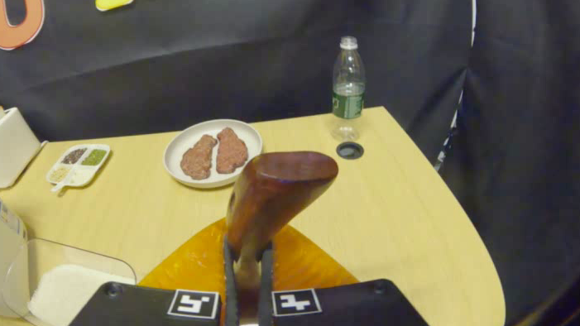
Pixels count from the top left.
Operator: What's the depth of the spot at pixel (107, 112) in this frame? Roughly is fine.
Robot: 0.61 metres
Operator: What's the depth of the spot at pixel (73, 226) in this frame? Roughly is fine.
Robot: 0.36 metres
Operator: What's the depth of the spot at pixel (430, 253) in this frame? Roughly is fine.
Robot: 0.31 metres
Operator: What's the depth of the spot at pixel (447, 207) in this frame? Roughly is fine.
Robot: 0.37 metres
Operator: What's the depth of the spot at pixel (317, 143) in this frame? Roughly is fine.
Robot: 0.52 metres
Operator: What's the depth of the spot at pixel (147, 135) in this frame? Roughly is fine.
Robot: 0.59 metres
